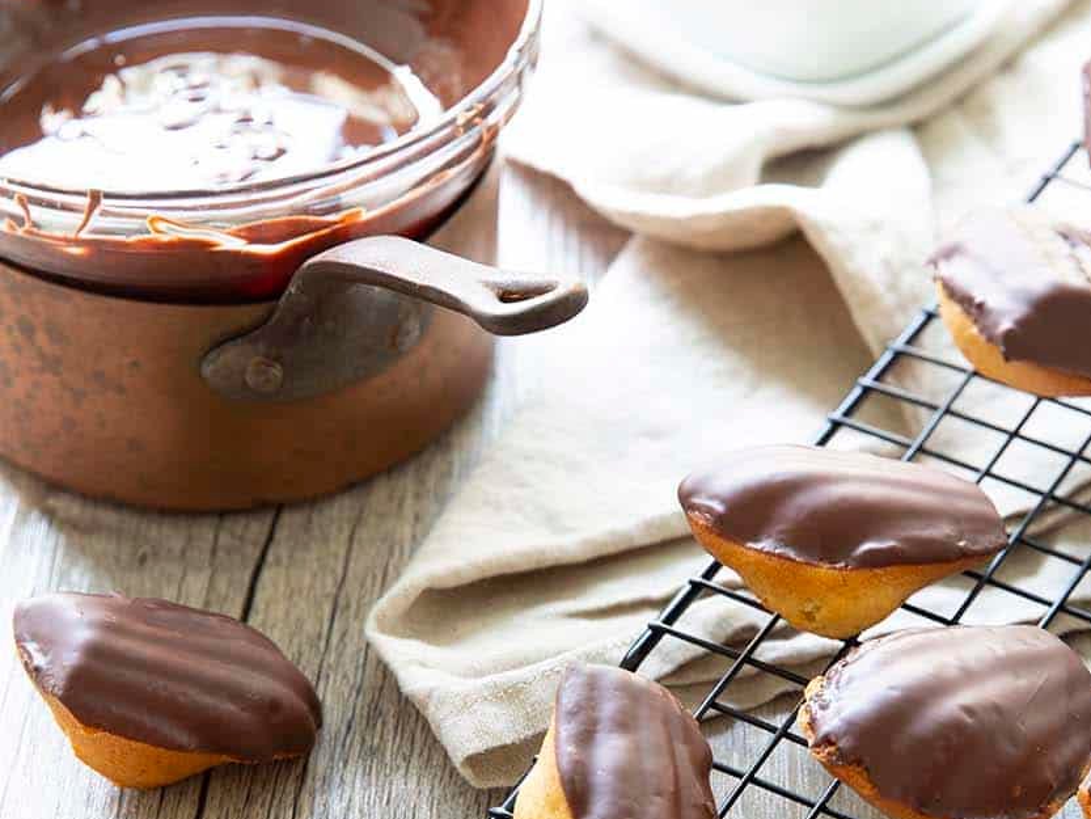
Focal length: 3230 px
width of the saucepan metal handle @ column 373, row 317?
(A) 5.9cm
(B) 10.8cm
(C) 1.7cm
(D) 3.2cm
D
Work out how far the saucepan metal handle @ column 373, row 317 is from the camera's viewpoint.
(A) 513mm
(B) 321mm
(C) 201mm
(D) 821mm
D
